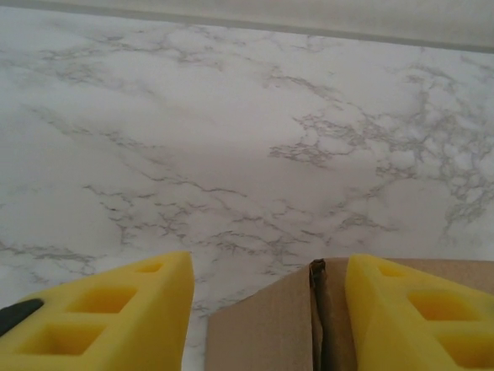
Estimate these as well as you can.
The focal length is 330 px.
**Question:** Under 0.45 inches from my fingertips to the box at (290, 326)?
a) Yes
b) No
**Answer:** b)

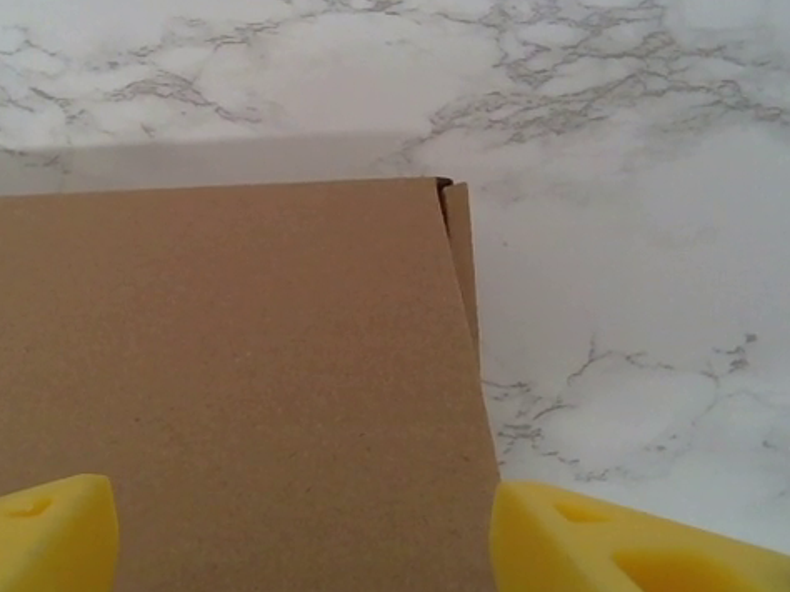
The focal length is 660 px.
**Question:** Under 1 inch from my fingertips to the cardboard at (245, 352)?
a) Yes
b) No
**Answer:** b)

